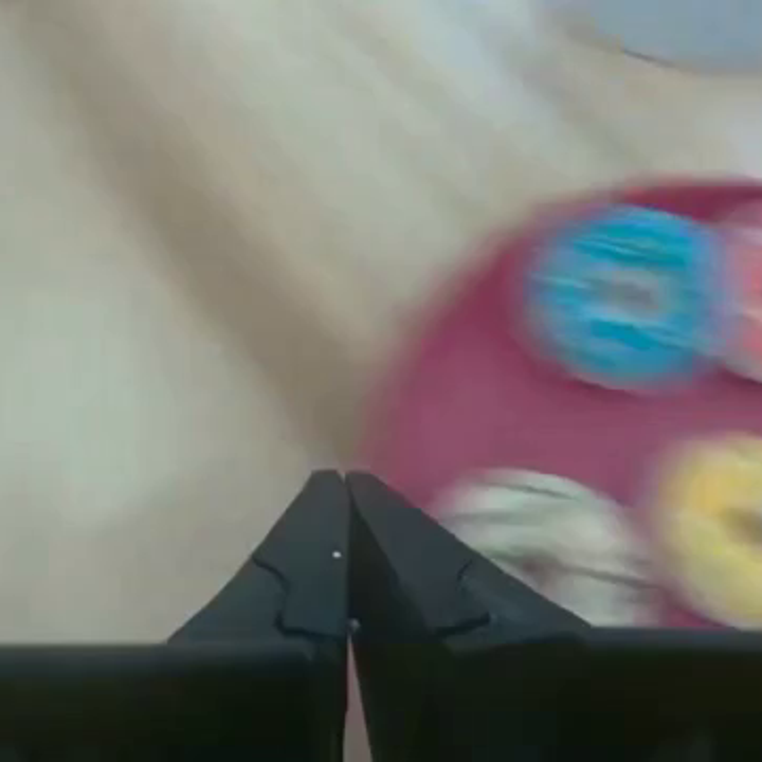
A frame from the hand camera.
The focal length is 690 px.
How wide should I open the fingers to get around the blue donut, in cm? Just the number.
5
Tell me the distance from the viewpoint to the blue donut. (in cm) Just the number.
18
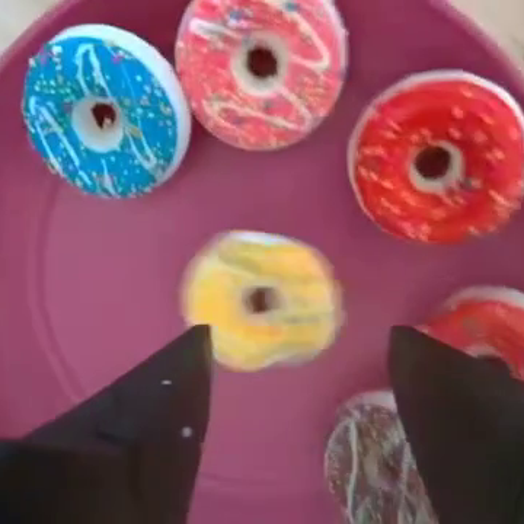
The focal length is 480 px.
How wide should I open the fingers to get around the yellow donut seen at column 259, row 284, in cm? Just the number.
5
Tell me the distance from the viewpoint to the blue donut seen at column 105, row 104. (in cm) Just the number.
13
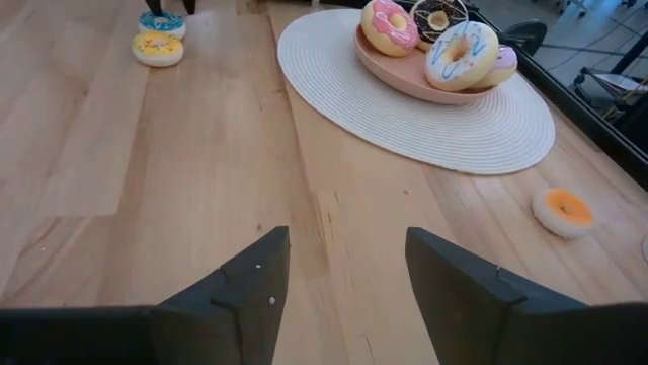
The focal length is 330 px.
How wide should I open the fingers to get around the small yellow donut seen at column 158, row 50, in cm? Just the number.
5
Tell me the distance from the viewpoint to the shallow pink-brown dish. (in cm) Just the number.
41
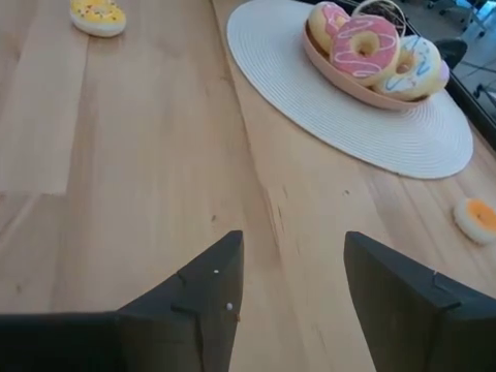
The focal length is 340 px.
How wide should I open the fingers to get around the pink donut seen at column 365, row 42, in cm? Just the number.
8
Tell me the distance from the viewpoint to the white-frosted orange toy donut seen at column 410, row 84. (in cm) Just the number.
40
